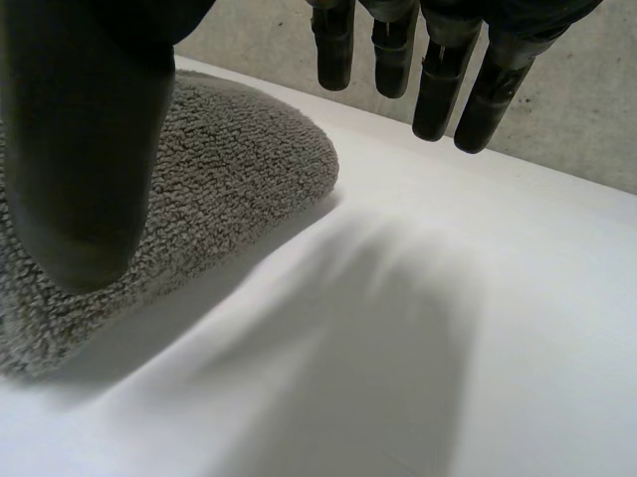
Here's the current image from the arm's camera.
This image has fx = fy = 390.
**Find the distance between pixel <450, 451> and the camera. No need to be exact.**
18 cm.

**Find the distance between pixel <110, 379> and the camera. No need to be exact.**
18 cm.

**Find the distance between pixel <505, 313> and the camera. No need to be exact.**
26 cm.

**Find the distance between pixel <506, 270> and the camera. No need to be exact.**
30 cm.

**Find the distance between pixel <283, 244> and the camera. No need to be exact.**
28 cm.

